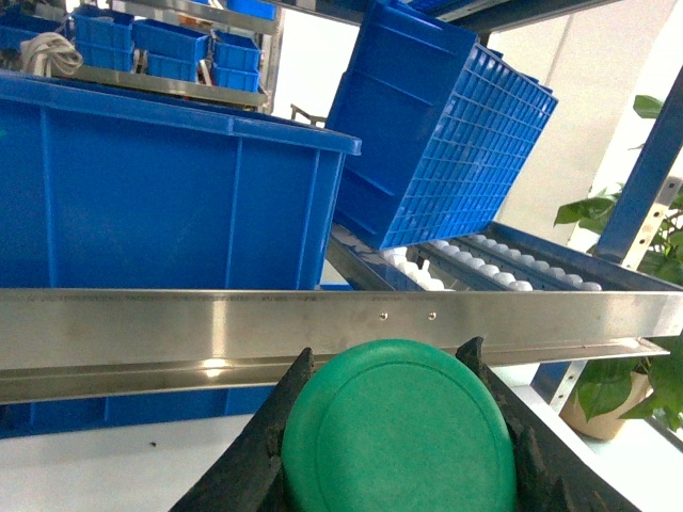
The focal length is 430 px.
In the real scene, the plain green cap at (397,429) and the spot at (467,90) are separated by 66 centimeters, point to point.
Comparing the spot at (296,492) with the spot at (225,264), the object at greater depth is the spot at (225,264).
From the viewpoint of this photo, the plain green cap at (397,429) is 7 centimeters away.
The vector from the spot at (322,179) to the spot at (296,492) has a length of 34 centimeters.
